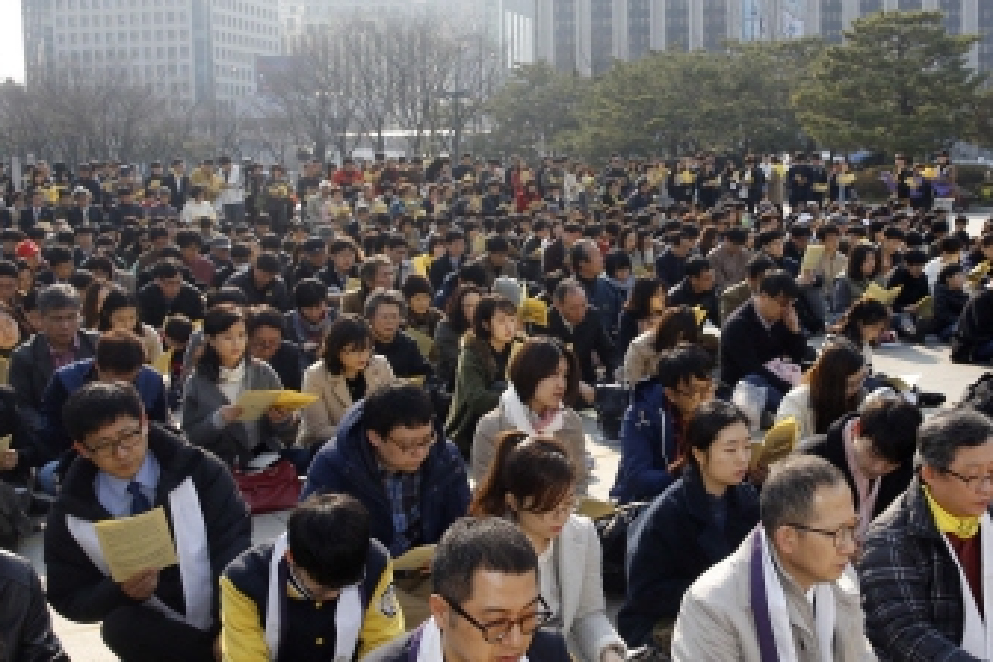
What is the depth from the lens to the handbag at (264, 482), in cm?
670.7
